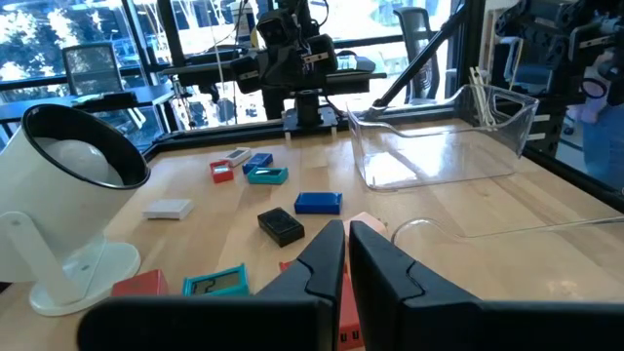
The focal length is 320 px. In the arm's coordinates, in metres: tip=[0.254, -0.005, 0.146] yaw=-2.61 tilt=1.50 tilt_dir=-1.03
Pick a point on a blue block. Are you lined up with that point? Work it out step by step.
Blue block: pixel (315, 203)
Where the gripper would land if lowered straight down: below the image
Offset right in the image ≈ -0.024 m
Offset up in the image ≈ 0.288 m
Image right, in the arm's axes = (cos(yaw), sin(yaw)) = (cos(-2.61), sin(-2.61)) = (-0.862, -0.507)
Image up, in the arm's axes = (-sin(yaw), cos(yaw)) = (0.507, -0.862)
Move = offset right × image right + offset up × image up = -0.024 × (-0.862, -0.507) + 0.288 × (0.507, -0.862) = (0.167, -0.236) m
New position = tip + move = (0.254, -0.005) + (0.167, -0.236) = (0.421, -0.241) m
Length of the move = √(0.167² + (-0.236)²) = 0.289 m
Lined up (within 0.02 m)? 0.289 ≥ 0.02, so no
